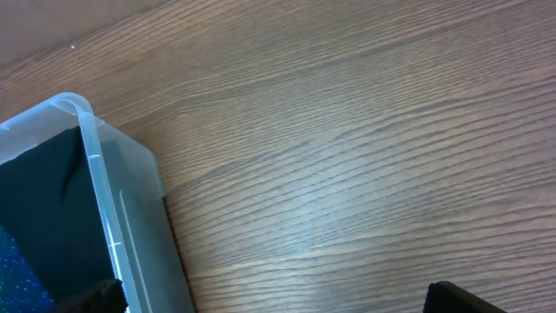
How far are the gripper fingertips from the black cloth at <44, 209>?
A: 10.5 cm
B: 60.0 cm
C: 33.6 cm
D: 18.8 cm
Answer:
C
